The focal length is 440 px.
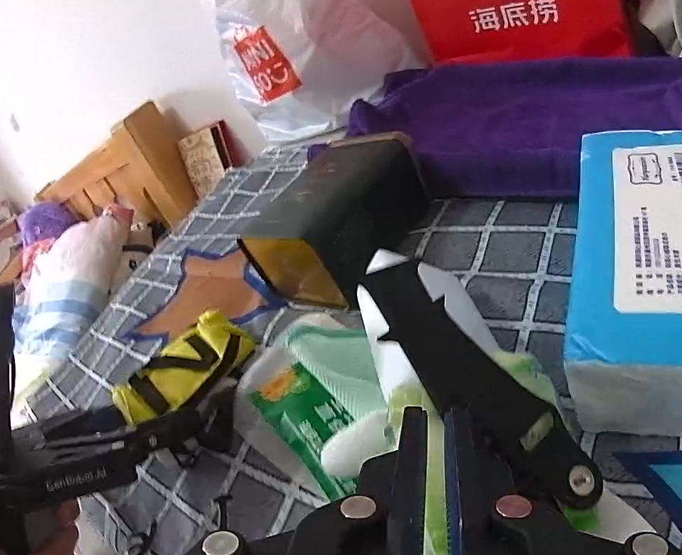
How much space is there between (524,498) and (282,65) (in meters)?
0.51

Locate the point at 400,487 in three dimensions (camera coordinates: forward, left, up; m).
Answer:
(0.081, -0.011, -0.042)

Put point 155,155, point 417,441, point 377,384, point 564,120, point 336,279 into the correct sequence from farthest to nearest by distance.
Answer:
point 155,155 > point 564,120 > point 336,279 > point 377,384 > point 417,441

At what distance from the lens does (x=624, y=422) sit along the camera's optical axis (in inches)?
5.44

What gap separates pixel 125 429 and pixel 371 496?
183 mm

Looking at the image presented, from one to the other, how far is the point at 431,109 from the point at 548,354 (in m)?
0.33

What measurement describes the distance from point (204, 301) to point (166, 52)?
754mm

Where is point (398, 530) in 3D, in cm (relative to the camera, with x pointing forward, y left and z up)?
(6.9, -0.9, -4.5)

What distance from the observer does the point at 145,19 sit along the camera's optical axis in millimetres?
798

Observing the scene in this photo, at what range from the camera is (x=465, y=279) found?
0.25m

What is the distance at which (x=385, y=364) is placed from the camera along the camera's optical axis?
156mm

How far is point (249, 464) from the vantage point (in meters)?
0.23

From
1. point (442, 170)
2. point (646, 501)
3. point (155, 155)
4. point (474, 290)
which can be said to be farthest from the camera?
point (155, 155)

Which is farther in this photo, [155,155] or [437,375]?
[155,155]

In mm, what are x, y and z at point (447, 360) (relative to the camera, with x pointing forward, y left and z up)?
(140, -35, -27)

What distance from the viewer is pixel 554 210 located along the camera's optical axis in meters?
0.26

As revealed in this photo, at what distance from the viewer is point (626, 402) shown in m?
0.13

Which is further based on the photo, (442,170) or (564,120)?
(564,120)

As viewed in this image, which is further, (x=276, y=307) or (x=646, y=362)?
(x=276, y=307)

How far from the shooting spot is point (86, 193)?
1395 millimetres

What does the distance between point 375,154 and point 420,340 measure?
0.593 ft

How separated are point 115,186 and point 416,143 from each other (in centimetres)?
114.8

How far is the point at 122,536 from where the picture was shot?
22.2cm
